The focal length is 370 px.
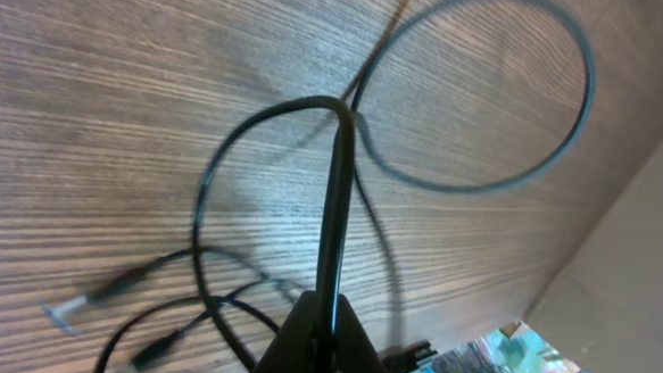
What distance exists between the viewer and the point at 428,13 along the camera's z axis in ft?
0.668

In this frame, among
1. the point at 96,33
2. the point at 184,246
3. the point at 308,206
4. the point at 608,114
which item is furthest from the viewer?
the point at 608,114

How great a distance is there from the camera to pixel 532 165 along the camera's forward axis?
0.390 meters

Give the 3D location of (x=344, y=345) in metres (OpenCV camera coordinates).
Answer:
(0.002, 0.028, 0.066)

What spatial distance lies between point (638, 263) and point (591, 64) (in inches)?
19.36

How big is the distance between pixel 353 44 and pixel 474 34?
9.6cm

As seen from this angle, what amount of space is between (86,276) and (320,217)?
13.2cm

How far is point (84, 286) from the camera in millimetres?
177

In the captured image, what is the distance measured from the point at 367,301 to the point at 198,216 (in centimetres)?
20.8

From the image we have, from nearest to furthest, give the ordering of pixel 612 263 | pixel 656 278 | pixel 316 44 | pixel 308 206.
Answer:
pixel 316 44
pixel 308 206
pixel 656 278
pixel 612 263

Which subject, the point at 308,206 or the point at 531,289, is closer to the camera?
the point at 308,206

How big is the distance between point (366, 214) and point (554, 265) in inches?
22.30

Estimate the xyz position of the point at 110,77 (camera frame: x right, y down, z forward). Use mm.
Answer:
(-83, -41, 136)

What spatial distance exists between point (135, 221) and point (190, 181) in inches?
1.23

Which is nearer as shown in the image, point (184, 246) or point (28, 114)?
point (28, 114)

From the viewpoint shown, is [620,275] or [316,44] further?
[620,275]

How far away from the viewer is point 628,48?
0.368 metres

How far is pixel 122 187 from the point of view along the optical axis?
161mm

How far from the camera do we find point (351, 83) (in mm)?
201

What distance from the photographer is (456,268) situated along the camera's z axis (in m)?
0.424

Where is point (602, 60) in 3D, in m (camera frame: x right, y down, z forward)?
(0.259, -0.120, 0.351)

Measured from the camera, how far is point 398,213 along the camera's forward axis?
0.295 meters

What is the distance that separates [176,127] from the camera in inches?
6.31
